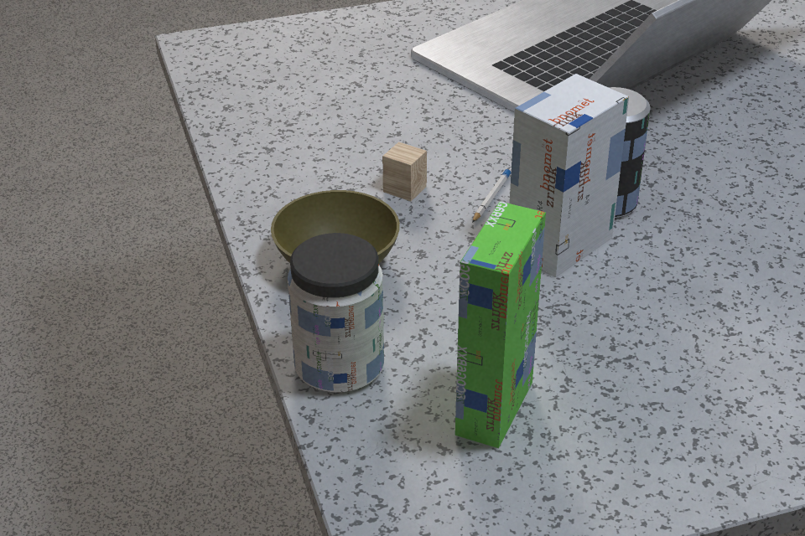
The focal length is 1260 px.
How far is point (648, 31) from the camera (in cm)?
127.6
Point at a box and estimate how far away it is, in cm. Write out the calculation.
Position in the image: (569, 166)
Endpoints: (551, 274), (575, 74)
Size in pixels = √((575 − 551)² + (274 − 74)²) = 201 px
Physical size ≈ 19.3 cm
Distance = focal length × physical size / size in pixels = 1260 × 19.3 / 201 = 121.0 cm
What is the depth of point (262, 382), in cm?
211.7
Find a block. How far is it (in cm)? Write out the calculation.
Position in the image: (404, 171)
Endpoints: (404, 144), (404, 198)
Size in pixels = 198 − 144 = 54 px
Physical size ≈ 5.7 cm
Distance = focal length × physical size / size in pixels = 1260 × 5.7 / 54 = 133.0 cm
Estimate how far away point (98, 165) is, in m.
2.65
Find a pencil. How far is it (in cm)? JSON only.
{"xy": [491, 194], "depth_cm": 132.5}
